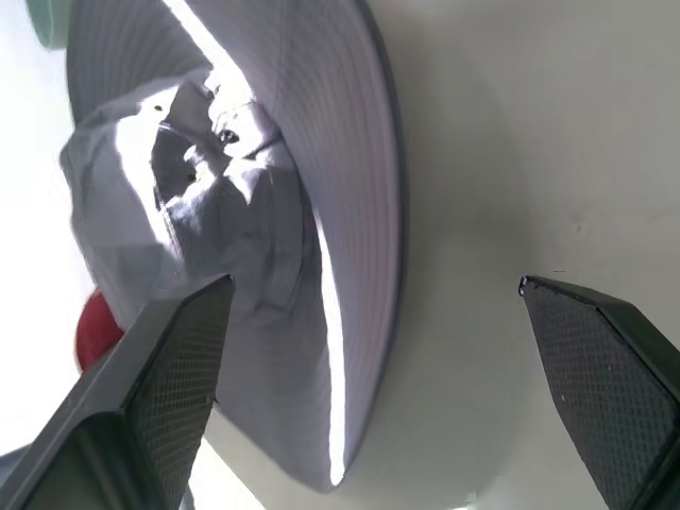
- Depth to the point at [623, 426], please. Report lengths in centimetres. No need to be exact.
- 7 cm
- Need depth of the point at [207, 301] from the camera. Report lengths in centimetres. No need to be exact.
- 8 cm
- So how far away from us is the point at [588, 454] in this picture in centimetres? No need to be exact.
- 8 cm
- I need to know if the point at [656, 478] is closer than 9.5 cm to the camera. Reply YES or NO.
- YES
